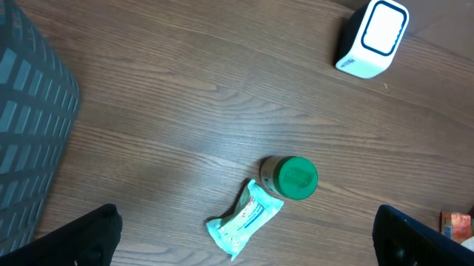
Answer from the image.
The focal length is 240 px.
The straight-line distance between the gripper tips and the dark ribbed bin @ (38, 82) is 0.26 meters.
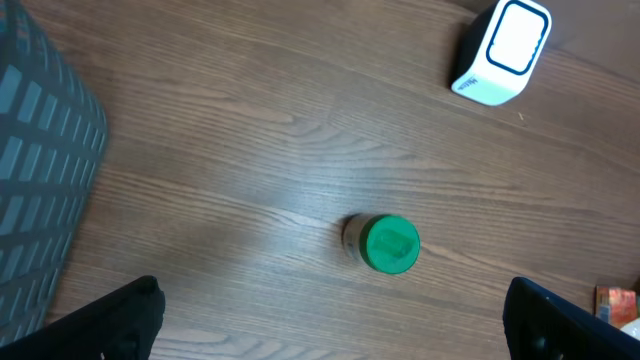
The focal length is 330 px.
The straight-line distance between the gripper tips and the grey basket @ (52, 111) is 0.24 meters.
